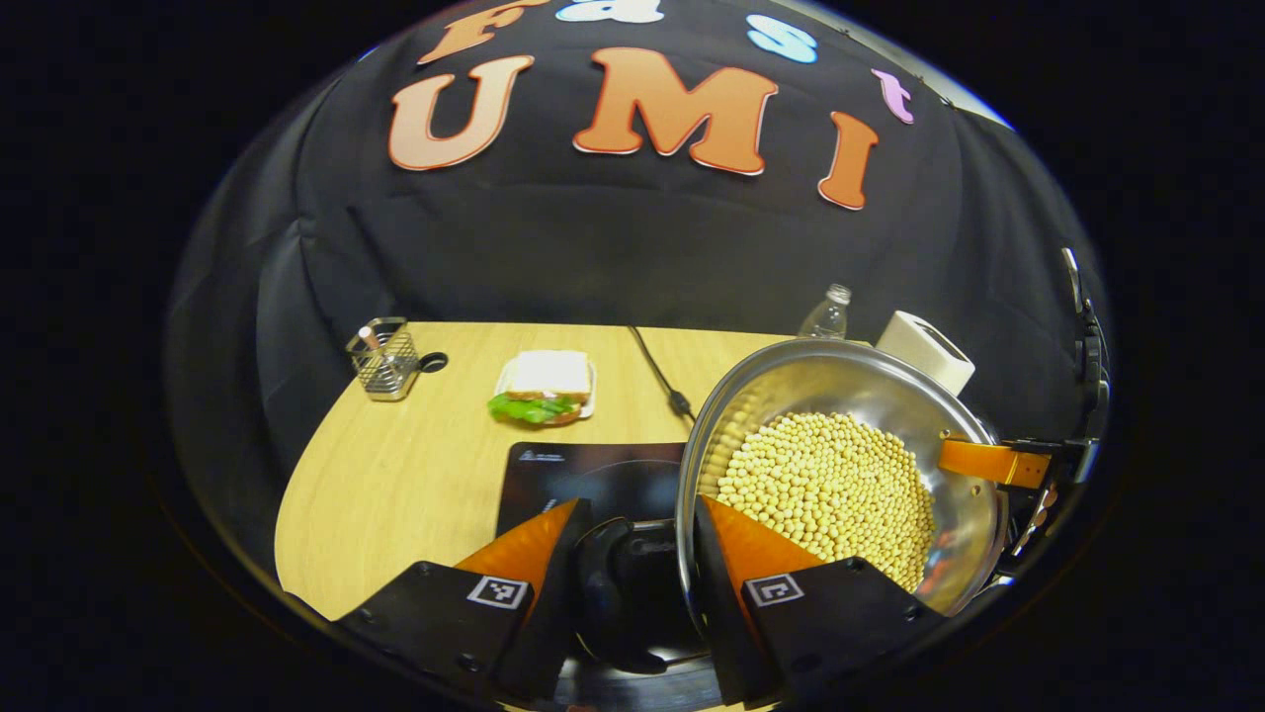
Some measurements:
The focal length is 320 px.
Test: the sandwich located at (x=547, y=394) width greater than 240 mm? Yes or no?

No.

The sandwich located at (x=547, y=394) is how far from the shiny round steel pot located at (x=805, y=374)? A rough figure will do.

271 mm.

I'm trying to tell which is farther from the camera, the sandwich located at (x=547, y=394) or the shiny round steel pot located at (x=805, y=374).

The sandwich.

